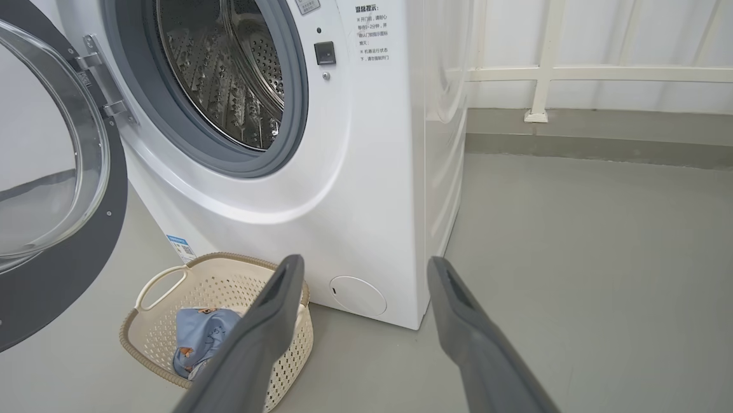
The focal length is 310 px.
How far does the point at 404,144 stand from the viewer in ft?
1.069

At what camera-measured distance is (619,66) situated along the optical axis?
844 mm

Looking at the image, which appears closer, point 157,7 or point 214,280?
point 157,7

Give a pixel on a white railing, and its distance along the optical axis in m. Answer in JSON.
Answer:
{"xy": [547, 74], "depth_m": 0.900}

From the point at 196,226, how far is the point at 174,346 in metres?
0.214

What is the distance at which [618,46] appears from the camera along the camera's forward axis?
2.741ft

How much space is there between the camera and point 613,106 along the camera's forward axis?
988 millimetres

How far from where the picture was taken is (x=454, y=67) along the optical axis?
0.454 meters

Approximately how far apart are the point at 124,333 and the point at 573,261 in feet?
2.563

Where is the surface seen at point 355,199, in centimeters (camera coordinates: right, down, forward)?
(-1.4, -0.9, 39.4)

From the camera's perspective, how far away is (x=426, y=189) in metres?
0.401

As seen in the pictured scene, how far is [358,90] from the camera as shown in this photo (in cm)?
31.2

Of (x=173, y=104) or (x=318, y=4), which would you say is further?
(x=173, y=104)

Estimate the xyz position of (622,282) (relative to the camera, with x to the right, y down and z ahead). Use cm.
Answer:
(45.4, 13.4, 55.8)

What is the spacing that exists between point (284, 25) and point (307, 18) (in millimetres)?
28

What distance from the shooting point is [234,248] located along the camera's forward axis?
1.890 feet

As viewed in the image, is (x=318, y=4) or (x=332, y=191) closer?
(x=318, y=4)

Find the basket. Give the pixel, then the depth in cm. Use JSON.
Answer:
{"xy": [147, 341], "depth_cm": 48.2}

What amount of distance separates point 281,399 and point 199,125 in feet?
1.489
